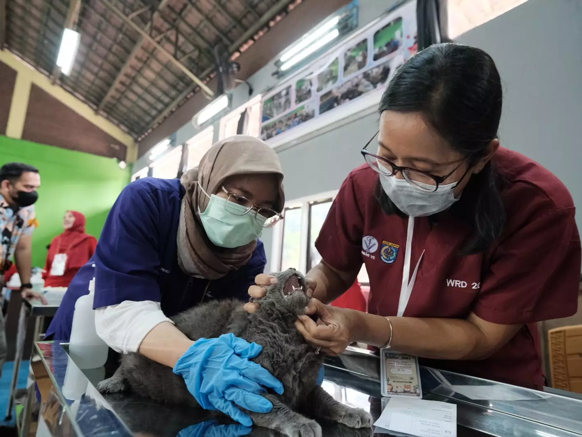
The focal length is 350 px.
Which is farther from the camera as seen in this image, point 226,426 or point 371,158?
point 371,158

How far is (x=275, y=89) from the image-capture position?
4.79 m

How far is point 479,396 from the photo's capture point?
1004 mm

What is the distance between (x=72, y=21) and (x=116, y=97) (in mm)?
2646

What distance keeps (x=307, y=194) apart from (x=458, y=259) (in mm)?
2980

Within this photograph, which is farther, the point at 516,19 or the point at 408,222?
the point at 516,19

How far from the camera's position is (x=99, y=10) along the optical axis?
6446 mm

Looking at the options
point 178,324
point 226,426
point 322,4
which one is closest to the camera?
point 226,426

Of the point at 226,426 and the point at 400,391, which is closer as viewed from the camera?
the point at 226,426

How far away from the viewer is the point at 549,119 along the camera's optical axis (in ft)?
7.24

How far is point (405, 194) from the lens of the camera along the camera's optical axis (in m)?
1.10

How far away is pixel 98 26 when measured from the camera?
6871mm

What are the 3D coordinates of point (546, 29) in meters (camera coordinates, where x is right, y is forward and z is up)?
(1.66, 2.28, 1.23)

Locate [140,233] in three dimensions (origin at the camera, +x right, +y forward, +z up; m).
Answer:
(-0.50, 1.15, -0.05)

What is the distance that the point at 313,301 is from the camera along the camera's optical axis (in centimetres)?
91

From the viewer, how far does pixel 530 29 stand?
92.9 inches

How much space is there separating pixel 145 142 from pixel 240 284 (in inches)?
377

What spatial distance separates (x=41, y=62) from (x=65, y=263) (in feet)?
22.9

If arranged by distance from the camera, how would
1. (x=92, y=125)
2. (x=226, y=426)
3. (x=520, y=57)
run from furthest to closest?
(x=92, y=125)
(x=520, y=57)
(x=226, y=426)

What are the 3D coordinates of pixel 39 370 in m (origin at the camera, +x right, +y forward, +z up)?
(-0.76, 1.06, -0.46)

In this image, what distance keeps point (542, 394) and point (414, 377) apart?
12.7 inches

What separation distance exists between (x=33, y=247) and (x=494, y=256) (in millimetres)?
9365

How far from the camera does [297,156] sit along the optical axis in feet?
14.0
